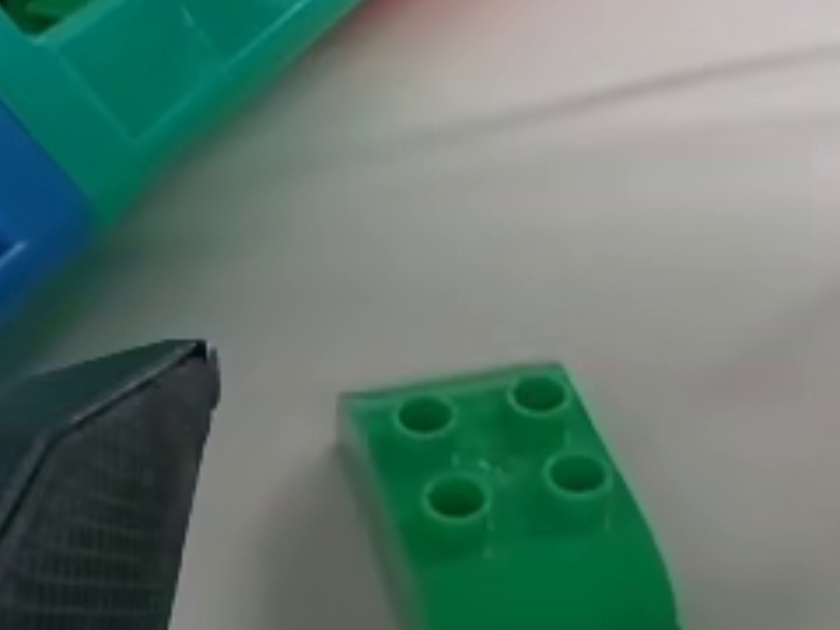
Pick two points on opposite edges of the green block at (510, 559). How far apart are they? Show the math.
Real span ~ 2.9 cm
Edges: (397, 595), (641, 518)
Span in pixels = sqrt((641 - 397)**2 + (595 - 518)**2) = 256 px
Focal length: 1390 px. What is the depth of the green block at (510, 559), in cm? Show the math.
Distance = focal length * real span / span in pixels = 1390 * 2.9 / 256 = 15.7 cm
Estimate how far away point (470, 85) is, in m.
0.275
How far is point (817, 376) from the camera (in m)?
0.212
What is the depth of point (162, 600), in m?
0.091
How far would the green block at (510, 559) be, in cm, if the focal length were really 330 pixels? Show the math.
Distance = focal length * real span / span in pixels = 330 * 2.9 / 256 = 3.7 cm
